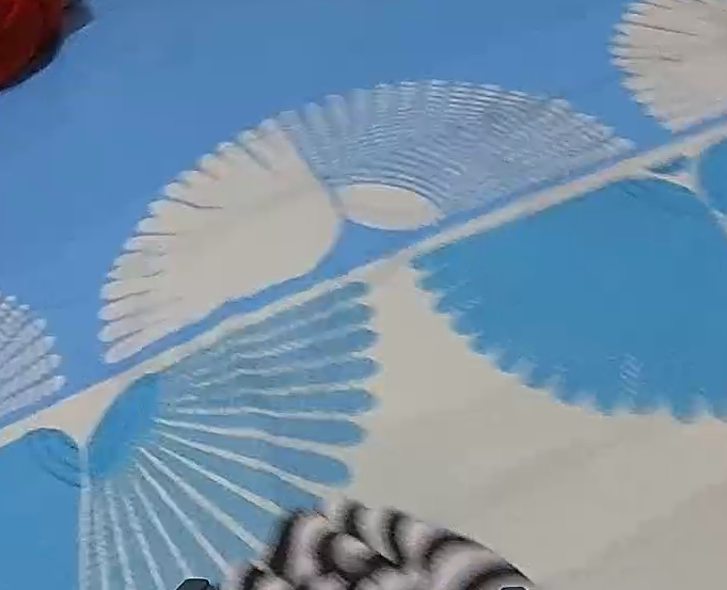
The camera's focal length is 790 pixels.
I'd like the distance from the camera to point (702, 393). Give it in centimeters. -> About 26.5 centimeters.
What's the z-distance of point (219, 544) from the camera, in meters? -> About 0.281 meters.
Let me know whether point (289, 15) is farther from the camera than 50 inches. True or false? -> False.
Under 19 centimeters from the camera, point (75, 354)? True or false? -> False.
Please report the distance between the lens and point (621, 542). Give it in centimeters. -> About 23.6 centimeters.
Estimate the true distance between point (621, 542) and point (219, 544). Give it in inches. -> About 5.7 inches.
